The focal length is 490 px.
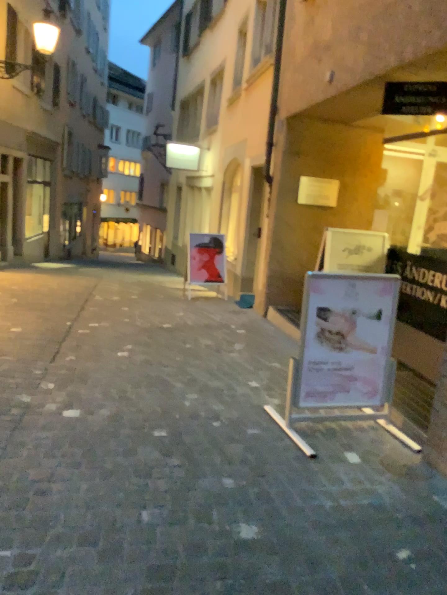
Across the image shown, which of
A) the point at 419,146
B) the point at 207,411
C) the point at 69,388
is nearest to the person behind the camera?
the point at 207,411

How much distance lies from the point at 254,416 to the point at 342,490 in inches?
36.4

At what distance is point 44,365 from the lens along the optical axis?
155 inches

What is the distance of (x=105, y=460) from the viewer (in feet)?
8.30

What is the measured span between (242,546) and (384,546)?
1.95 ft

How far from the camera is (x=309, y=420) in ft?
10.4

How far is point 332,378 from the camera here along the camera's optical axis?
3137 millimetres

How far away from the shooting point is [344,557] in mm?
1938

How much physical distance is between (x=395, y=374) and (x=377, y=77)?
95.4 inches

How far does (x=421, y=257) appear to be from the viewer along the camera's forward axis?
4.47 m

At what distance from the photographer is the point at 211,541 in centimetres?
198

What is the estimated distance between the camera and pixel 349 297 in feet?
10.1

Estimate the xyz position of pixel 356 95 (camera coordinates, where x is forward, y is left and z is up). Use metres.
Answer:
(4.32, -1.18, 1.74)

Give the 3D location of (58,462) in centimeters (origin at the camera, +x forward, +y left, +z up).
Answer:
(248, 84, -87)

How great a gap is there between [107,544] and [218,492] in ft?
1.97

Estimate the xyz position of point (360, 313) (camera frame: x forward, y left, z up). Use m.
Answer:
(3.11, -0.88, -0.15)

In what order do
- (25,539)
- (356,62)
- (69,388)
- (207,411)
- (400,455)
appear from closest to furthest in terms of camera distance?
(25,539), (400,455), (207,411), (69,388), (356,62)

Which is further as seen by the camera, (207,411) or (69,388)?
(69,388)

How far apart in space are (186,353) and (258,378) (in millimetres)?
848

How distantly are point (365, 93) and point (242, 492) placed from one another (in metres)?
3.46

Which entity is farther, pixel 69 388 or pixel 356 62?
pixel 356 62

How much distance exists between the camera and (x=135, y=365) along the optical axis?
4102 millimetres

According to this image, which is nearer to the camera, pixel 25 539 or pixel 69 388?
pixel 25 539
